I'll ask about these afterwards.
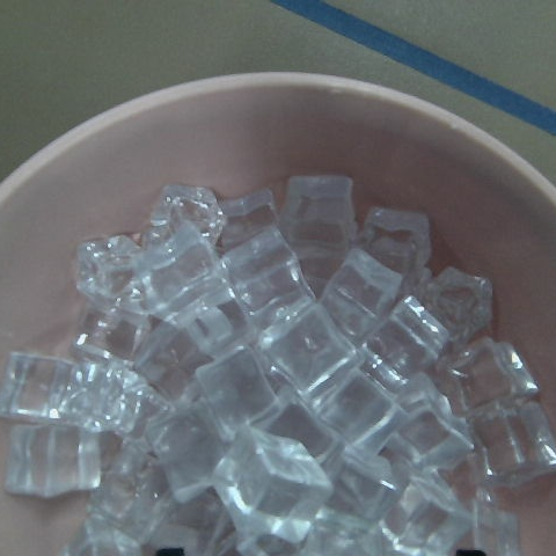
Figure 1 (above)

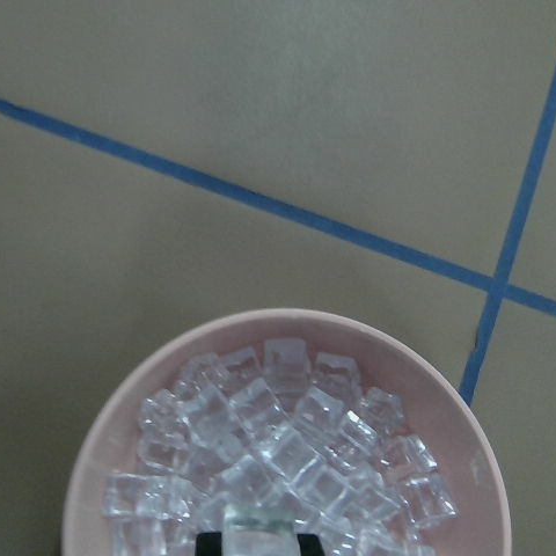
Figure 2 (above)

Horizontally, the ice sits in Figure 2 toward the right.
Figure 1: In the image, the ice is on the left.
